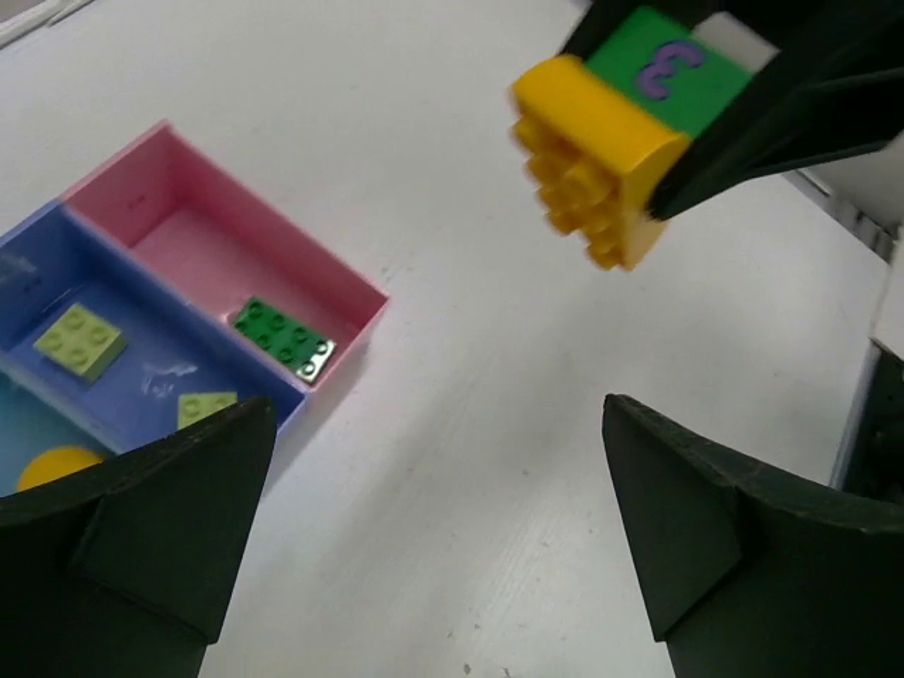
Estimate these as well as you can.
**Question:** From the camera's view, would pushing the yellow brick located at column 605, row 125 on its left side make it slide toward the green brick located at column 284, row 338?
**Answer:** no

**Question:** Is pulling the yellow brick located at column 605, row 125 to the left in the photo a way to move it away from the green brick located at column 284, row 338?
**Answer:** no

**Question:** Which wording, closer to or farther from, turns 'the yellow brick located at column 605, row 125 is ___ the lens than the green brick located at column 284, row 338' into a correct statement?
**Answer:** closer to

